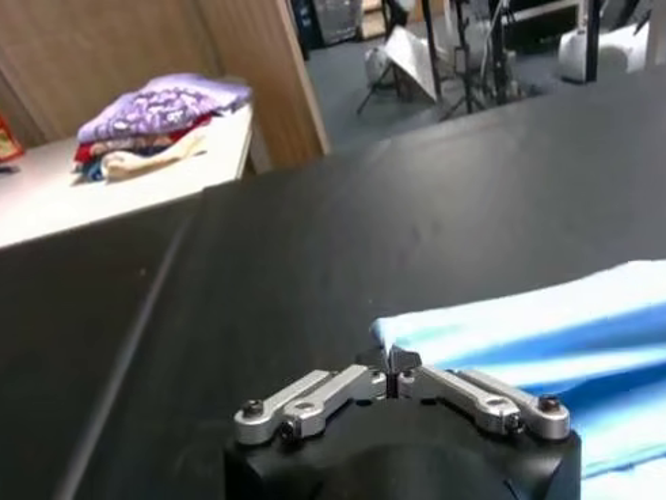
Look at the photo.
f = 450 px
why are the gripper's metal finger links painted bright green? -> they aren't green, they're silver
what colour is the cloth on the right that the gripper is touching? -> it's light blue.
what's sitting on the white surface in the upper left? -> it's a pile of folded fabric or clothes.
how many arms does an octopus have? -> an octopus has eight arms.
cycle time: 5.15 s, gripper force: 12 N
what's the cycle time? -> 5.15 s
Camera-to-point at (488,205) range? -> From the look of it, the point at (488,205) is 38.1 cm from the camera.
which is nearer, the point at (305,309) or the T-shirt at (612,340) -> Measured from the camera, the closer of the point at (305,309) and the T-shirt at (612,340) is the T-shirt at (612,340).
